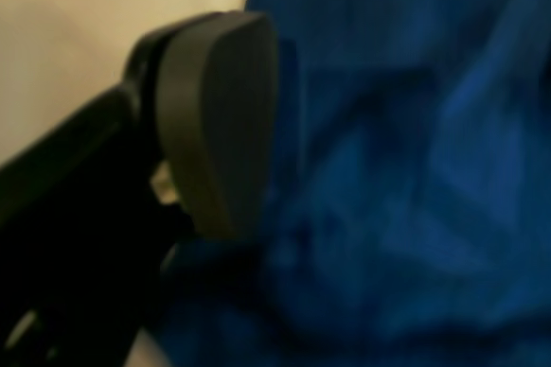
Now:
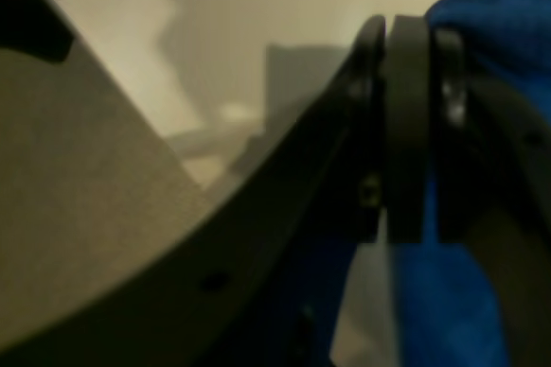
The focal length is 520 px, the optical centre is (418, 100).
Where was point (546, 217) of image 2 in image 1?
on the gripper
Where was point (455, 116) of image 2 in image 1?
on the gripper
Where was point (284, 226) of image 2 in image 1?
on the gripper
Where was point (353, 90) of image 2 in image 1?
on the gripper
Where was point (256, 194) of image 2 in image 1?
on the gripper
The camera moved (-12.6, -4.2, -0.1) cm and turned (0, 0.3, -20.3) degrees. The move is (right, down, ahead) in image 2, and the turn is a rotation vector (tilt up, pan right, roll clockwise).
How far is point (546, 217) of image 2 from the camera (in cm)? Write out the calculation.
Match in image 1: it moves with the camera, so can't triangulate
Depth ≈ 6.5 cm
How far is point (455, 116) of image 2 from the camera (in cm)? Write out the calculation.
Match in image 1: it moves with the camera, so can't triangulate
Depth ≈ 9.0 cm
